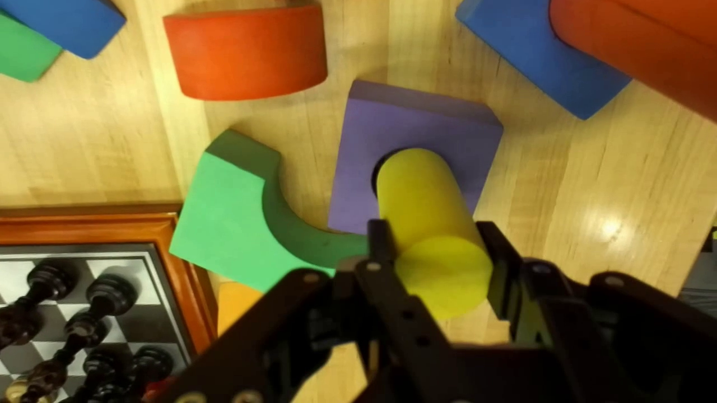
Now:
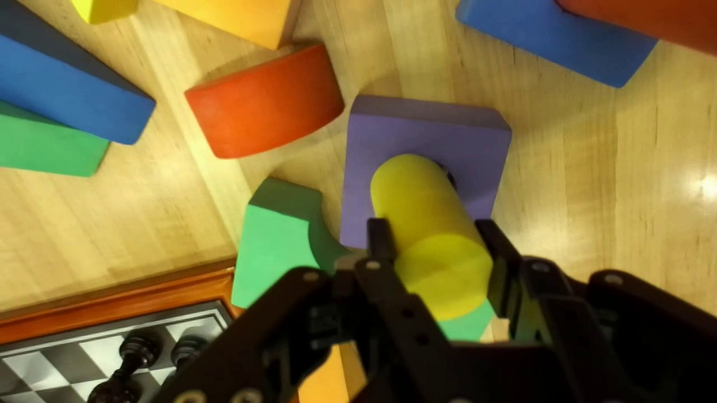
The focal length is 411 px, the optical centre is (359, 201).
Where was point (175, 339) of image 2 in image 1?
[94, 275]
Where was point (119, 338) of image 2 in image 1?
[29, 264]
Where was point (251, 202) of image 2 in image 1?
[208, 150]
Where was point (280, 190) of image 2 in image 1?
[241, 144]
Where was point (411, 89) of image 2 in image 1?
[397, 76]
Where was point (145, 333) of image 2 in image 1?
[61, 264]
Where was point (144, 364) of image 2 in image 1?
[54, 295]
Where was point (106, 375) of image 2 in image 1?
[5, 300]
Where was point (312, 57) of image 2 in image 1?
[308, 16]
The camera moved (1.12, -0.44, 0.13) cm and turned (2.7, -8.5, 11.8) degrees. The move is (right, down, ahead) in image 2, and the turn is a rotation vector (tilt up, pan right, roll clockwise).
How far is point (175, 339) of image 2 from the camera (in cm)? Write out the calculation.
Match in image 1: (94, 275)
Lens distortion: small
Without the rotation = (94, 275) rotated by (-2.7, 8.5, -11.8) degrees = (191, 332)
Disparity in x = 191 - 175 = 16 px
Pixels from centre = 191 - 359 = -168 px
Depth = (focal length · move right - pixels from centre · move ahead) / disparity = (411 · 1.12 - (-168) · 0.13) / 16 = (460.32 - (-21.84)) / 16 = 482.16 / 16 = 30.1 cm
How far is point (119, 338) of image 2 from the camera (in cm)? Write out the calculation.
Match in image 1: (29, 264)
Lens distortion: small
Without the rotation = (29, 264) rotated by (-2.7, 8.5, -11.8) degrees = (135, 332)
Disparity in x = 135 - 119 = 16 px
Pixels from centre = 135 - 359 = -224 px
Depth = (focal length · move right - pixels from centre · move ahead) / disparity = (411 · 1.12 - (-224) · 0.13) / 16 = (460.32 - (-29.12)) / 16 = 489.44 / 16 = 30.6 cm
